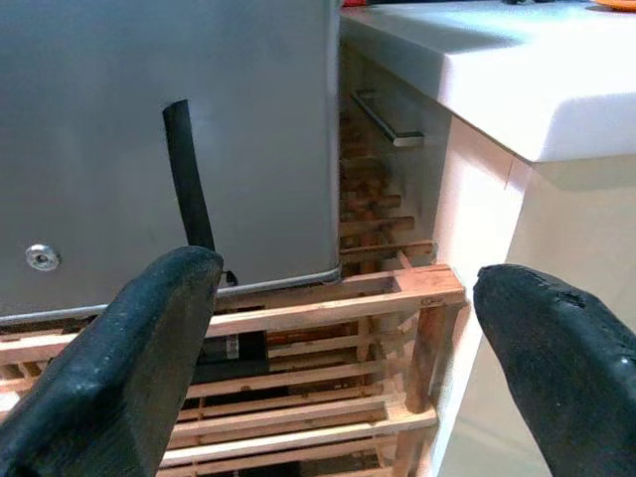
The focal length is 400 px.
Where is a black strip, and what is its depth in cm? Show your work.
Position in the image: (190, 189)
Edges: (173, 180), (199, 175)
Apparent span = √((199 - 173)² + (180 - 175)²) = 26 px
Physical span ≈ 1.6 cm
Distance from the camera = focal length × physical span / apparent span = 400 × 1.6 / 26 = 24.6 cm
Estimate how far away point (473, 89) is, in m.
0.24
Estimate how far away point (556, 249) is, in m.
0.26
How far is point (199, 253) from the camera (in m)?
0.09
